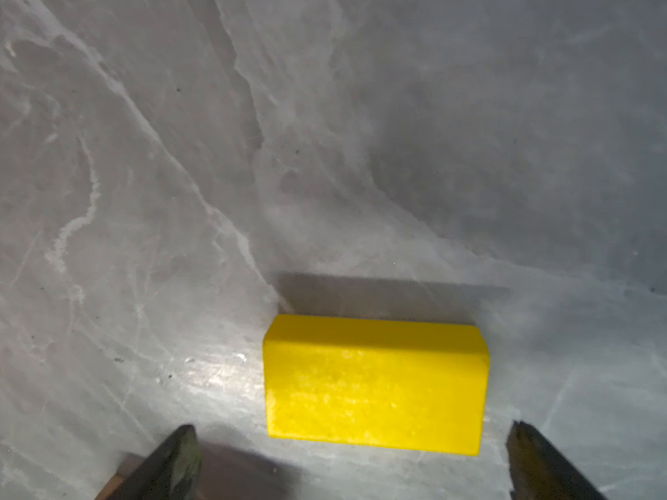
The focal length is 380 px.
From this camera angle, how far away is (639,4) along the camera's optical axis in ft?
0.27

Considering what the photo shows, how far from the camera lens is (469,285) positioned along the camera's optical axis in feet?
0.35

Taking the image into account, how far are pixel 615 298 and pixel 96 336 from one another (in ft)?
0.53

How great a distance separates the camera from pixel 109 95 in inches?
4.21

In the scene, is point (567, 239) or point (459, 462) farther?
point (459, 462)

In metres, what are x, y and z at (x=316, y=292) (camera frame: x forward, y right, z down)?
(0.115, -0.005, 0.012)

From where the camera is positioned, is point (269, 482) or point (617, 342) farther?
point (269, 482)

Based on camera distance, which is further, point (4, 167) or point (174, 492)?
point (4, 167)

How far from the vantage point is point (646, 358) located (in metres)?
0.11

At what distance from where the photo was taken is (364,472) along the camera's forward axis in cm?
13.2

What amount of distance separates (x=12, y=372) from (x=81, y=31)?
11.2cm

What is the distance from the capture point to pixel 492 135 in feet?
0.31

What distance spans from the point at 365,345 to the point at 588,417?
0.244ft

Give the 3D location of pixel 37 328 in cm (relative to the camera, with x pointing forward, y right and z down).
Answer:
(13.4, -9.9, 2.4)

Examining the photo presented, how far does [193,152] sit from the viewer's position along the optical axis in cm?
10.8

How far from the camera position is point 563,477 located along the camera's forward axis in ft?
0.24

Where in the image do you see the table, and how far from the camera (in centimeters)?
[586, 77], 8.7 centimeters

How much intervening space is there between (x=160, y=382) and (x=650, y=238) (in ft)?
0.50

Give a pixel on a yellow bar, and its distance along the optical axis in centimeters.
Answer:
(375,384), 10.4 centimeters
